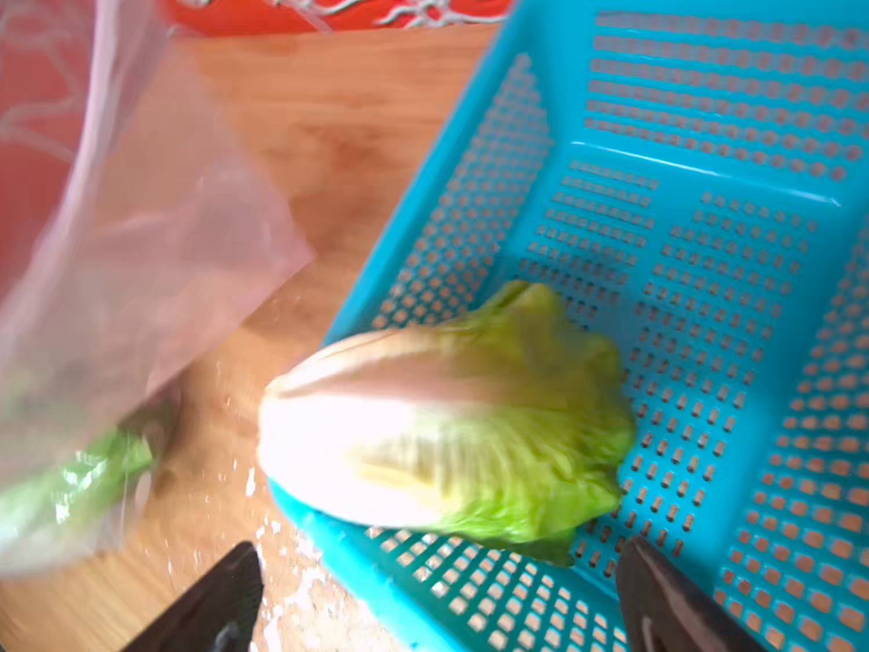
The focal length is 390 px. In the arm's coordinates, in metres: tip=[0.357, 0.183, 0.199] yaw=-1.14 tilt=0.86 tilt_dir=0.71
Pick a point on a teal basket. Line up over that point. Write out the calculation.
Teal basket: at (740, 169)
Going straight down, the gripper lands at: (507, 529)
Error right in the picture ≈ 0.163 m
Error up in the picture ≈ 0.214 m
Picture right, in the arm's axes = (cos(yaw), sin(yaw)) = (cos(-1.14), sin(-1.14)) = (0.418, -0.909)
Picture up, in the arm's axes = (-sin(yaw), cos(yaw)) = (0.909, 0.418)
Move = error right * picture right + error up * picture up = 0.163 * (0.418, -0.909) + 0.214 * (0.909, 0.418) = (0.263, -0.059) m
Target = tip + move = (0.357, 0.183) + (0.263, -0.059) = (0.620, 0.124) m
Length of the move = sqrt(0.263^2 + (-0.059)^2) = 0.270 m
Lined up to begin with (within 0.02 m)? 0.270 >= 0.02, so no
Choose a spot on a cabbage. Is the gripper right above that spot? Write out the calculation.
Cabbage: at (463, 427)
Going straight down, the gripper lands at: (507, 529)
Error right in the picture ≈ -0.012 m
Error up in the picture ≈ 0.040 m
Picture right, in the arm's axes = (cos(yaw), sin(yaw)) = (cos(-1.14), sin(-1.14)) = (0.418, -0.909)
Picture up, in the arm's axes = (-sin(yaw), cos(yaw)) = (0.909, 0.418)
Move = error right * picture right + error up * picture up = -0.012 * (0.418, -0.909) + 0.040 * (0.909, 0.418) = (0.031, 0.028) m
Target = tip + move = (0.357, 0.183) + (0.031, 0.028) = (0.388, 0.211) m
Length of the move = sqrt(0.031^2 + 0.028^2) = 0.042 m
Lined up (within 0.02 m)? 0.042 >= 0.02, so no
